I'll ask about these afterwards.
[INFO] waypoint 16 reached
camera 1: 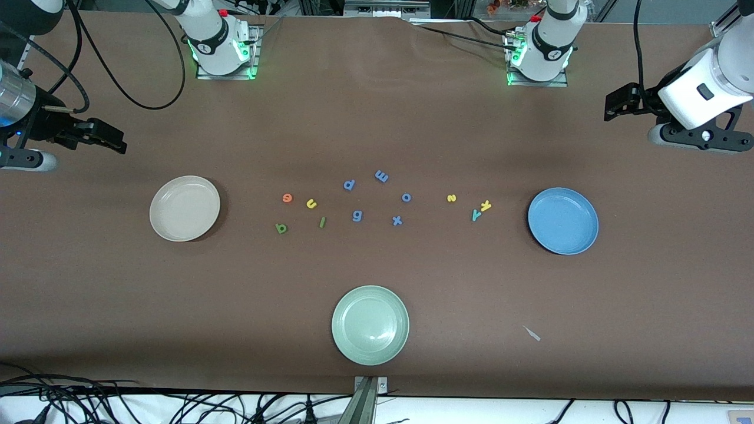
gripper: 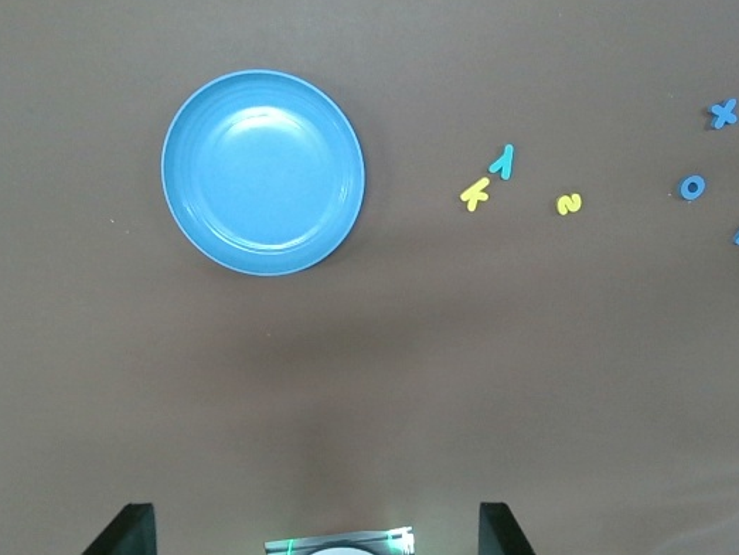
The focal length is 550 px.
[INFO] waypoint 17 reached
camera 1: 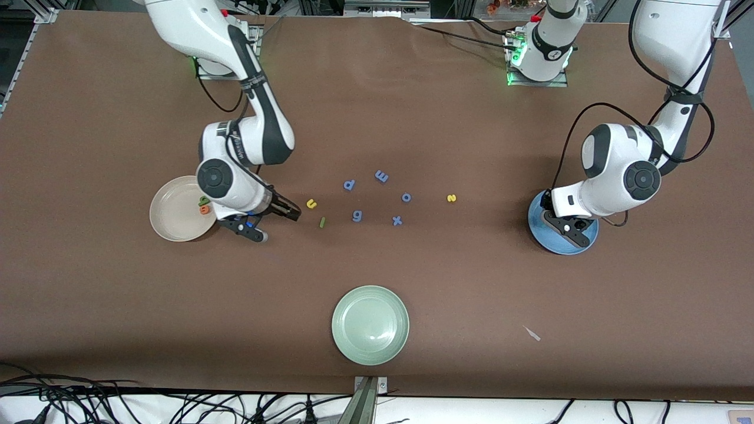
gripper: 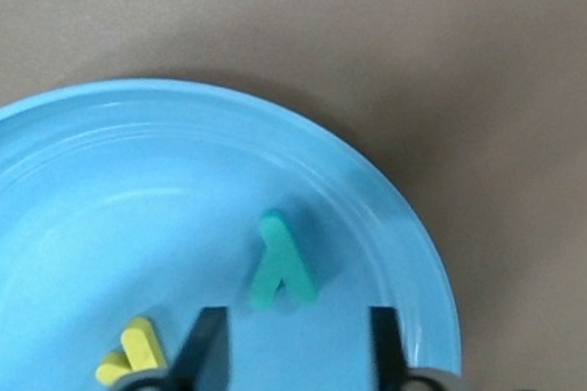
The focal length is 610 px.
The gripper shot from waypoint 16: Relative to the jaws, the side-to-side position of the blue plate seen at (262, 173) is 8.3 centimetres left.
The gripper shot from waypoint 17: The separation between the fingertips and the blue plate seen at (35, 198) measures 9.8 centimetres.
